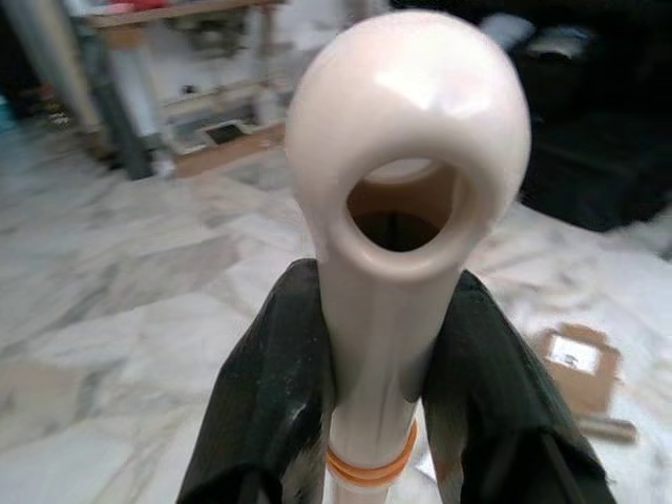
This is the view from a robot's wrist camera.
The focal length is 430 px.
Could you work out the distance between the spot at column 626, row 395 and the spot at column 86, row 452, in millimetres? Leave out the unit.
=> 1125
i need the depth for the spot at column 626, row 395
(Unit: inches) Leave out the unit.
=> 35.0
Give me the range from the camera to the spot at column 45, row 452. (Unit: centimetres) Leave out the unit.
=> 88.2
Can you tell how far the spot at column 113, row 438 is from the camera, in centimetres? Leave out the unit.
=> 89.5
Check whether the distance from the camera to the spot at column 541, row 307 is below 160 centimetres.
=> Yes.
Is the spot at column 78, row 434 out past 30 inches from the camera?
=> Yes.
